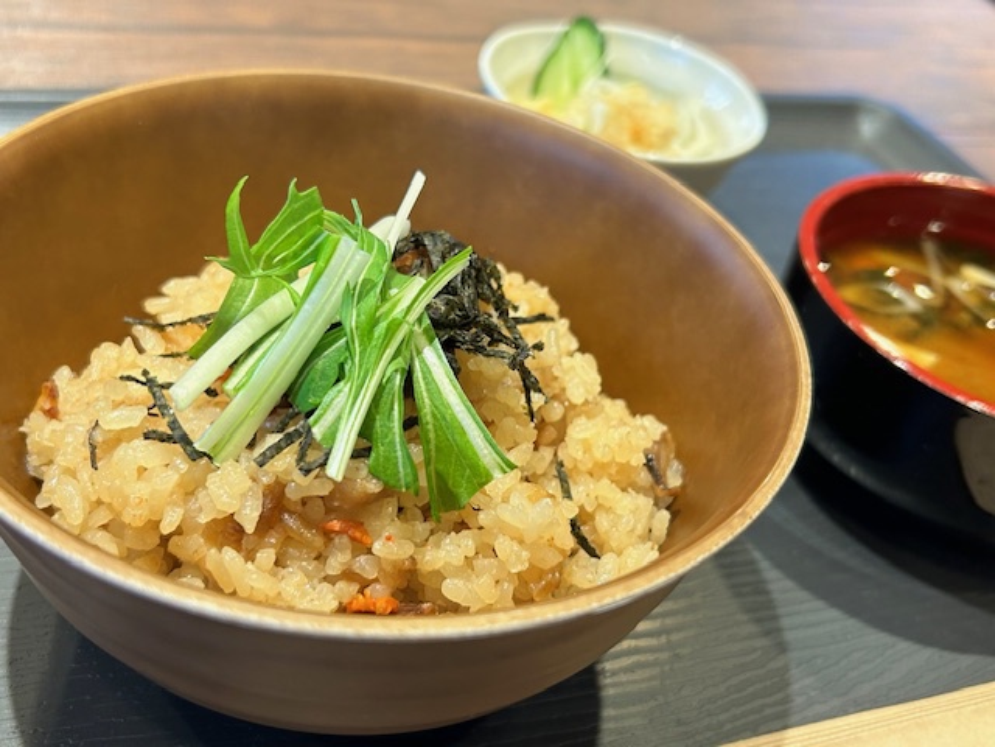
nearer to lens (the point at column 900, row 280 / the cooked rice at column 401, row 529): The cooked rice at column 401, row 529.
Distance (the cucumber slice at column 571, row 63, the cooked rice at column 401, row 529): 20.0 cm.
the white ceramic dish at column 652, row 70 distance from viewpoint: 42.8 cm.
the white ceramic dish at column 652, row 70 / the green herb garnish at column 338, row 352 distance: 21.1 cm.
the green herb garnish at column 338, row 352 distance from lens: 25.5 cm.
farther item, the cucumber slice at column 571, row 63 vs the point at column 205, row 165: The cucumber slice at column 571, row 63.
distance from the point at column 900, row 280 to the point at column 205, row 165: 18.0 cm.
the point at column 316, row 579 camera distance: 25.0 cm.
